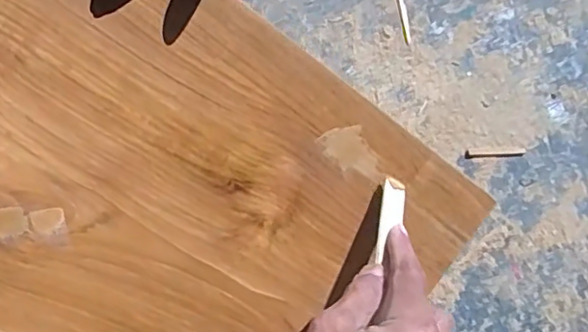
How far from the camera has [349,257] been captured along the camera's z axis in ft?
1.39

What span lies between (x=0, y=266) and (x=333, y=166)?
0.22 m

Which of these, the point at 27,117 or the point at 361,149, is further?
the point at 361,149

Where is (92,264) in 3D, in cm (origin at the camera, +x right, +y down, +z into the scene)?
(-13.0, 6.4, 36.5)

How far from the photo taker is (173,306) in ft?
1.29

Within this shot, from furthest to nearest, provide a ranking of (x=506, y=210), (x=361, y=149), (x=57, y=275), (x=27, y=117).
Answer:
(x=506, y=210)
(x=361, y=149)
(x=57, y=275)
(x=27, y=117)

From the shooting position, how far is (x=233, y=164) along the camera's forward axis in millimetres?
373

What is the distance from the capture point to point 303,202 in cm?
39.8

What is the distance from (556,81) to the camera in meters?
0.56

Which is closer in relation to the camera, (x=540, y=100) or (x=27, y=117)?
(x=27, y=117)

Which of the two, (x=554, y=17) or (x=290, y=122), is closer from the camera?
(x=290, y=122)

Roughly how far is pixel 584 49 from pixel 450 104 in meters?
0.15

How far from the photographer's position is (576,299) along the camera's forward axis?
20.42 inches

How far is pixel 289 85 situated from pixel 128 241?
0.478 ft

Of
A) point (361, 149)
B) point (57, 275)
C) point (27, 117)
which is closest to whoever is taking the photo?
point (27, 117)

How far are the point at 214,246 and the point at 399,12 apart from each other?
0.33 metres

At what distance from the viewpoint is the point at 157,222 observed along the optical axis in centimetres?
37.0

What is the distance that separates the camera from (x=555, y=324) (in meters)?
0.51

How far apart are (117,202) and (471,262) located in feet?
1.07

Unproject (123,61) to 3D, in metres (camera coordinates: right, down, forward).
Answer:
(-0.100, -0.061, 0.329)

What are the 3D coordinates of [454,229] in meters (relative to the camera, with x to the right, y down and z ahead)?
(0.125, 0.049, 0.450)

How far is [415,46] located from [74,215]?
37.5 centimetres

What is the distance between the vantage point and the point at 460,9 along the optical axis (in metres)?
0.58
